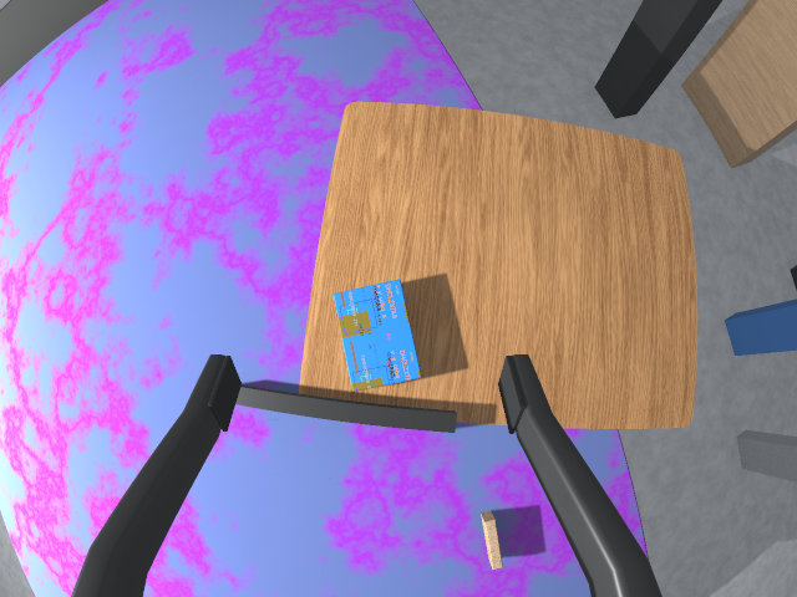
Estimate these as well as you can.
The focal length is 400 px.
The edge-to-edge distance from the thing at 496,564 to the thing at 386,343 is 14.2 centimetres.
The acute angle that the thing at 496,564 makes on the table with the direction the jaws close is 79°.
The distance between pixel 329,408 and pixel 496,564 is 20.8 centimetres.
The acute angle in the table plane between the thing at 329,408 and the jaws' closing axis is 6°.
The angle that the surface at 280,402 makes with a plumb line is 90°.
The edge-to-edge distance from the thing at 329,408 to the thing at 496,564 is 8.7 centimetres.
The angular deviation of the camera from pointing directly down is 10°.
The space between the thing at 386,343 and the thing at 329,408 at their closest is 1.0 centimetres.
